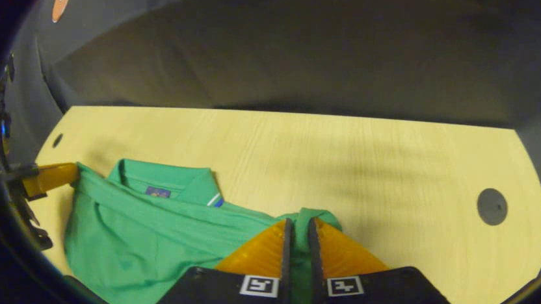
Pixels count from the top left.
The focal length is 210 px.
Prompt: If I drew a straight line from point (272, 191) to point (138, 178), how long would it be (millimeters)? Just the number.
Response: 164

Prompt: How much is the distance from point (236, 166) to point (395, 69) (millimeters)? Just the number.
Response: 201

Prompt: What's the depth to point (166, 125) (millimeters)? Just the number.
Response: 279

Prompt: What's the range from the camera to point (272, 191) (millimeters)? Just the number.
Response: 194

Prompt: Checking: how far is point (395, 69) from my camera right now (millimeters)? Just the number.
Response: 177

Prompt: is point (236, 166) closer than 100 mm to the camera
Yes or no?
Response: no

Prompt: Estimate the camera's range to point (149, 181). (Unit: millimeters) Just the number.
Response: 215

